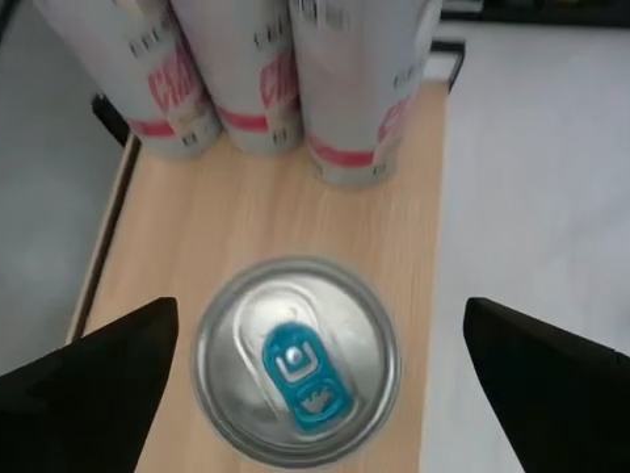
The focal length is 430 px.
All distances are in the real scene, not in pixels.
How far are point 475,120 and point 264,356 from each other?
16.06 inches

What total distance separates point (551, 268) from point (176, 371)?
0.332 metres

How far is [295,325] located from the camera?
107 millimetres

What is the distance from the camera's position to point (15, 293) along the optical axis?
1256mm

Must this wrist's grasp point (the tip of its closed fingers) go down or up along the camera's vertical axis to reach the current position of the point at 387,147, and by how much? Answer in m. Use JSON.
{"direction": "up", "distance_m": 0.065}

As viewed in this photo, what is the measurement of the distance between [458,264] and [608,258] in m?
0.128

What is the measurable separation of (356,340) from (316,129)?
0.418 feet

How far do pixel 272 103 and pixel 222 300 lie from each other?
0.455 feet

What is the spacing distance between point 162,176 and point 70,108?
151.3 centimetres

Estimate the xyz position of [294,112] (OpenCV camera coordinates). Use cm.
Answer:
(-1.2, -6.8, 23.5)

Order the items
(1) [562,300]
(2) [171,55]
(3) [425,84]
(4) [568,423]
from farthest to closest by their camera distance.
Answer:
1. (1) [562,300]
2. (3) [425,84]
3. (2) [171,55]
4. (4) [568,423]

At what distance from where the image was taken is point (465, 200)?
416mm

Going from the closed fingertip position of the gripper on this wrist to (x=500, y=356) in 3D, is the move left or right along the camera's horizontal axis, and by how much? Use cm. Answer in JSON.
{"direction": "right", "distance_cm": 3.9}

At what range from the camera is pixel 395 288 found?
23.9 cm

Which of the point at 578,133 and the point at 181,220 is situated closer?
the point at 181,220

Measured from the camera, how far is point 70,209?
4.421 feet

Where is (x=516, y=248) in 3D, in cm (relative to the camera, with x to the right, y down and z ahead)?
(18.1, 1.1, 39.9)

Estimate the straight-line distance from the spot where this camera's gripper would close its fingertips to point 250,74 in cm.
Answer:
13.4

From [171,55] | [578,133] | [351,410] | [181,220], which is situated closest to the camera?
[351,410]

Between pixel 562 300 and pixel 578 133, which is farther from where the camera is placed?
pixel 578 133

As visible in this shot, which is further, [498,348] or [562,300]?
[562,300]

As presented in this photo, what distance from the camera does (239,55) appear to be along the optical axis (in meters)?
0.188

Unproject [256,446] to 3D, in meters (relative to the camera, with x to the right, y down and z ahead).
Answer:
(-0.014, 0.051, 0.103)

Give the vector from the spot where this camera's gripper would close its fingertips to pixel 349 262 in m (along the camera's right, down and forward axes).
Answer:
(0.019, -0.006, 0.135)

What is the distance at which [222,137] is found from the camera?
10.76 inches

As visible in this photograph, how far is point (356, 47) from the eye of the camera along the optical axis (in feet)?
0.499

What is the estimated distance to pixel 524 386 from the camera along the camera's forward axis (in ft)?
0.284
